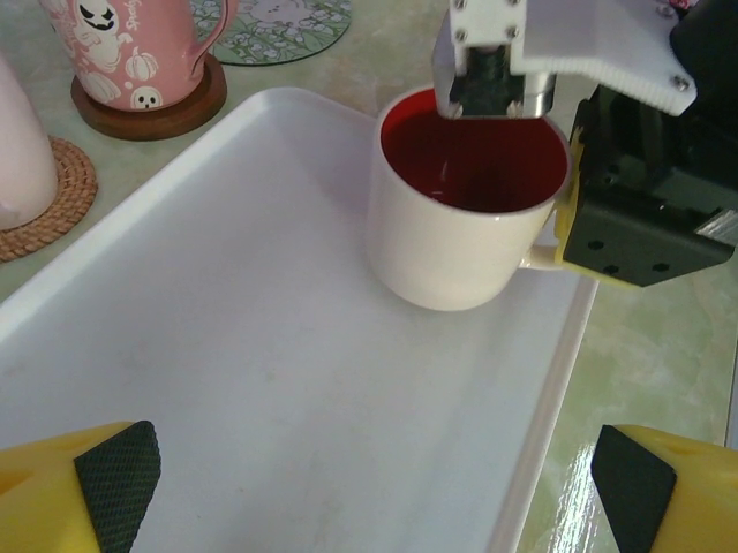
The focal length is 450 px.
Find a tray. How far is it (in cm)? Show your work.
Position in the image: (232, 346)
Opposite edges: (100, 221), (519, 533)
Apparent size = sqrt((519 - 100)^2 + (533 - 221)^2) = 522 px
Physical size: about 27.3 cm
Distance from the camera = focal length * physical size / apparent size = 450 * 27.3 / 522 = 23.5 cm
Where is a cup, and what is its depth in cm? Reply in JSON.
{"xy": [467, 220], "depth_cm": 17.5}
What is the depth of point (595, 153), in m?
0.158
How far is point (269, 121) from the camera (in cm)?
33.5
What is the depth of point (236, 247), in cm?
27.2
